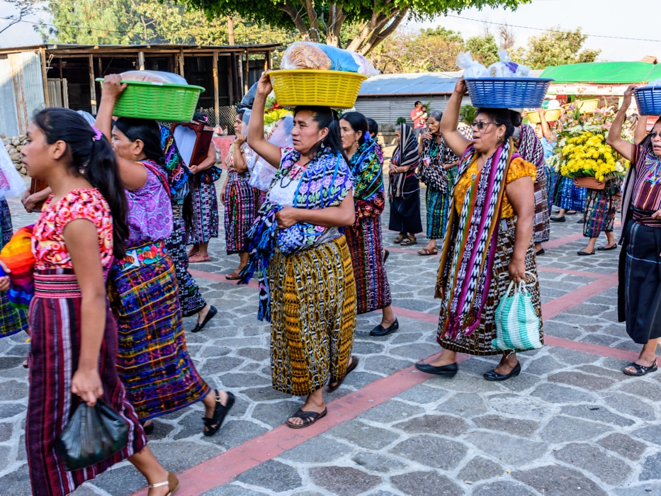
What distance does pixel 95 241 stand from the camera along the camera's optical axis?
2.47 meters

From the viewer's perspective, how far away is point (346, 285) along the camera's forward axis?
394 cm

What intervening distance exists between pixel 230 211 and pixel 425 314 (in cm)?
281

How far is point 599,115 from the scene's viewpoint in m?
8.44

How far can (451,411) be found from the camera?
4135 mm

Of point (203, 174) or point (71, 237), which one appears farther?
point (203, 174)

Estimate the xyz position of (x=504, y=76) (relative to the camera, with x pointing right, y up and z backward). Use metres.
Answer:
(1.12, 1.10, -4.00)

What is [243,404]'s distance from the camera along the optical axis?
14.1ft

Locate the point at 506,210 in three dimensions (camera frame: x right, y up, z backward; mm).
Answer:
(1194, 253, -4222)

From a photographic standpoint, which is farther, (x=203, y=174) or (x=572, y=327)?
(x=203, y=174)

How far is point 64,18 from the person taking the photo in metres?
58.2

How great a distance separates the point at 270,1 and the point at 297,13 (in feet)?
2.88

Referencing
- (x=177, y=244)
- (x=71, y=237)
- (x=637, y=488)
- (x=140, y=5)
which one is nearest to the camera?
(x=71, y=237)

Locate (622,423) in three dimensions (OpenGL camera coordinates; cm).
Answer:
(185, -111, -393)

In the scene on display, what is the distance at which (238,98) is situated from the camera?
2478 centimetres

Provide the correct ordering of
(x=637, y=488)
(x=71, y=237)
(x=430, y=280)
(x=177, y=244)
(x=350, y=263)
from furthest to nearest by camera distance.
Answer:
(x=430, y=280), (x=177, y=244), (x=350, y=263), (x=637, y=488), (x=71, y=237)

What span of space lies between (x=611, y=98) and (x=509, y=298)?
767 inches

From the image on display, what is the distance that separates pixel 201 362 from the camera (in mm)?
5074

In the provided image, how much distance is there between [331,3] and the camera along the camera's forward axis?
17.4 meters

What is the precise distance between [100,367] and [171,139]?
133 inches

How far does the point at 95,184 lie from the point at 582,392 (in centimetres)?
353

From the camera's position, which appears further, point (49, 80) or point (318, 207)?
point (49, 80)

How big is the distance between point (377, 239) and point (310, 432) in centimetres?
200
